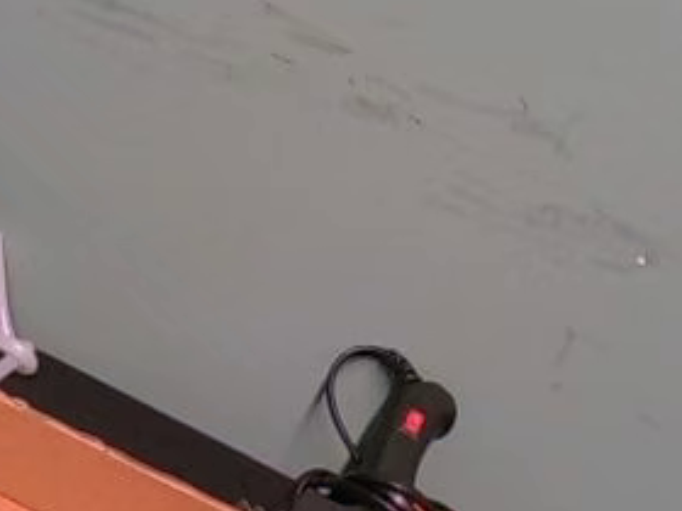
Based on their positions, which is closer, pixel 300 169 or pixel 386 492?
pixel 386 492

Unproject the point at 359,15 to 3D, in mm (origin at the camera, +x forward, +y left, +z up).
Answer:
(379, -6, 92)

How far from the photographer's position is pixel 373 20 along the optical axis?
0.379 m

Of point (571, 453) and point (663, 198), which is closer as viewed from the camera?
point (663, 198)

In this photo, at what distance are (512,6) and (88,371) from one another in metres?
0.249

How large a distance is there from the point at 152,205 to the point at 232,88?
0.064m

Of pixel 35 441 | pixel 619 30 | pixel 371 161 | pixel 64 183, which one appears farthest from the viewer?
pixel 64 183

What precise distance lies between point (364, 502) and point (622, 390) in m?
0.119

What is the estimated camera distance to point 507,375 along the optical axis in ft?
1.323

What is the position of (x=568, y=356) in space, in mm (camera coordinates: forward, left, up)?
(395, -92, -42)

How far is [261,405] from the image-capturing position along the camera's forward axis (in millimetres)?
434

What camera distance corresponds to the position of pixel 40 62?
41.7 centimetres

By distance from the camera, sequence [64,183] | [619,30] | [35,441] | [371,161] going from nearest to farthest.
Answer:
1. [35,441]
2. [619,30]
3. [371,161]
4. [64,183]

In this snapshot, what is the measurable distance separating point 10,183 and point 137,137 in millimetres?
69

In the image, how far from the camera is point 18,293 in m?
0.448

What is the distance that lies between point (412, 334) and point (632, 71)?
133 millimetres

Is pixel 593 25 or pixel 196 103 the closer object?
pixel 593 25

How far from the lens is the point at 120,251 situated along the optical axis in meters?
0.430

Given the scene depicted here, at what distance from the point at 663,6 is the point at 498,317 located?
0.430 ft

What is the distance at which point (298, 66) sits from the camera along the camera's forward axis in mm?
390

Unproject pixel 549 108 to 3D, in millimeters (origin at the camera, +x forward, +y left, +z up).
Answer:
(371, -77, 54)

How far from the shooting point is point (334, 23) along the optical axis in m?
0.382

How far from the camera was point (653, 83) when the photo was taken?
1.184ft
